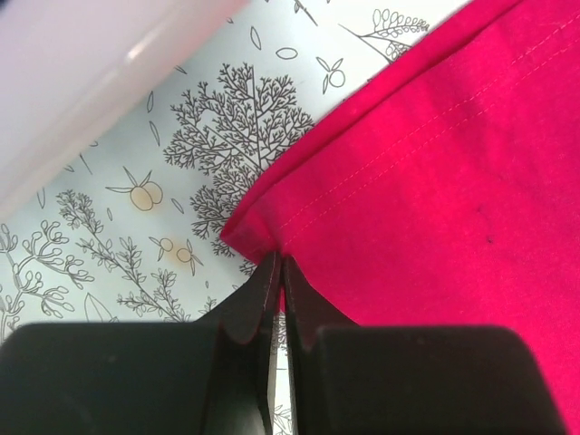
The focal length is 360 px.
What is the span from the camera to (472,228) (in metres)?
0.139

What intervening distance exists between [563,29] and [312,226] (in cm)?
10.6

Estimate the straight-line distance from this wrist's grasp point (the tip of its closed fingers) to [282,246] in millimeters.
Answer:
8

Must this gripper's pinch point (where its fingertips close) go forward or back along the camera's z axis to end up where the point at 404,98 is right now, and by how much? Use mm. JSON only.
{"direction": "back", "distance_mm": 24}

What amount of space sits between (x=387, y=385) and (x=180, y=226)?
0.442ft

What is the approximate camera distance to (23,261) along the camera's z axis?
6.69 inches

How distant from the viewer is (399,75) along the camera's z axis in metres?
0.124

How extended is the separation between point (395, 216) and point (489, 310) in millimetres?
61

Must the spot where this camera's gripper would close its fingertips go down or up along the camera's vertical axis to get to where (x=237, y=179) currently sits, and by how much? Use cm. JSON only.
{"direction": "up", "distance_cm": 3.5}

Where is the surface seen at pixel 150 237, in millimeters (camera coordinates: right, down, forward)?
(-59, 8, 157)

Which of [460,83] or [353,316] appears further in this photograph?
[353,316]

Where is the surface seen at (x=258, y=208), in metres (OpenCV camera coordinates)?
(-0.010, -0.005, 0.146)

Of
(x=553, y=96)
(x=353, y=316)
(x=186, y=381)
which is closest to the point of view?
(x=186, y=381)

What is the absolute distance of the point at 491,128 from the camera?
125 millimetres

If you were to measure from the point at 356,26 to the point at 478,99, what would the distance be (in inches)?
1.92

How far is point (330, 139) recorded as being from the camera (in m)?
0.134

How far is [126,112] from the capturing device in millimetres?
139

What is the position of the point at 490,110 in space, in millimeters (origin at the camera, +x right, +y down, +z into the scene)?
(72, -39, 122)

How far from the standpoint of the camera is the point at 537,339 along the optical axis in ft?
0.504

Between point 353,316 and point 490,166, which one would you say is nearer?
point 490,166

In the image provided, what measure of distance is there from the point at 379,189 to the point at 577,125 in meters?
0.070

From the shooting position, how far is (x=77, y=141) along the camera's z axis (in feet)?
0.479

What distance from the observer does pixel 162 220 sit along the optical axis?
0.505 feet

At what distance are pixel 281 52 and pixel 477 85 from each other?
2.70 inches

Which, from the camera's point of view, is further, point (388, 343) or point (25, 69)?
point (25, 69)

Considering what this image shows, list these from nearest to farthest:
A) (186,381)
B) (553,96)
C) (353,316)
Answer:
(186,381) < (553,96) < (353,316)

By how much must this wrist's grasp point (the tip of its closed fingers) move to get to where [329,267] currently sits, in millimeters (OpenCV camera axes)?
(21, 2, 2)
